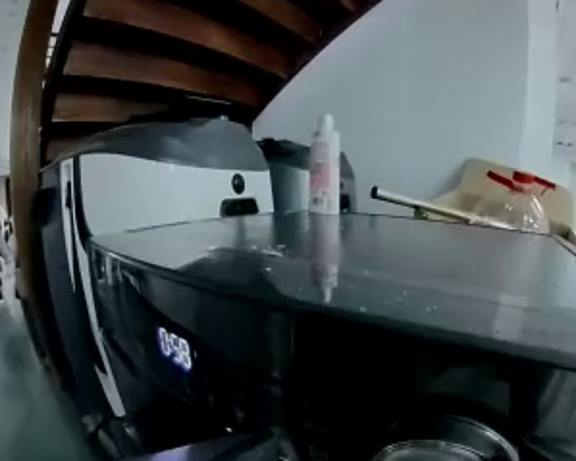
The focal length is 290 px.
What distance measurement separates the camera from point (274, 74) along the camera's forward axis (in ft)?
5.811

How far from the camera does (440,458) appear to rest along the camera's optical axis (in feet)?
0.231

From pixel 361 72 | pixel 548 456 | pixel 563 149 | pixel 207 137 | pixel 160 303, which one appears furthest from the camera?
pixel 563 149

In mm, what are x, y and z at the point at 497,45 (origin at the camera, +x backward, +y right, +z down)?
(-1139, 947, -1002)

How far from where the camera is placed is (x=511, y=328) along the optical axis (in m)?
0.091

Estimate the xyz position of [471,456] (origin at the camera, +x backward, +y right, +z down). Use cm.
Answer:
(-6.5, 5.7, 7.5)

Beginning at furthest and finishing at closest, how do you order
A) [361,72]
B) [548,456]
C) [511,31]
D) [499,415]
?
[361,72] > [511,31] > [499,415] > [548,456]

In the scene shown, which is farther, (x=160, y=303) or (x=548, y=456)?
(x=160, y=303)

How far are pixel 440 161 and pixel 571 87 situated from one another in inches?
122.59

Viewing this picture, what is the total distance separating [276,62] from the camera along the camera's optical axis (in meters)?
1.741

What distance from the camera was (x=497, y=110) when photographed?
118.5 cm

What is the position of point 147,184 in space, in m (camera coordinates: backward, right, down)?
(-0.643, -0.298, -0.102)

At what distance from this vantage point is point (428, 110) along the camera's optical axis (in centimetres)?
139.2

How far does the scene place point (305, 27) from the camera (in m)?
1.573

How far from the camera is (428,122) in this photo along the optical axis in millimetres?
1400

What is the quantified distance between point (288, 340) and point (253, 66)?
1833mm

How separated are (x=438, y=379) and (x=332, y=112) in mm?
1805

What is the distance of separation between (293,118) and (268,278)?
1.882m

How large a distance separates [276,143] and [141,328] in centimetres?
118.8

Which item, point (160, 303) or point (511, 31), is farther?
point (511, 31)

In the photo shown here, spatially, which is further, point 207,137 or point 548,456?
point 207,137

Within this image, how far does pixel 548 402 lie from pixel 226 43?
1.803m

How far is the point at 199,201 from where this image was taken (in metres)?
0.715
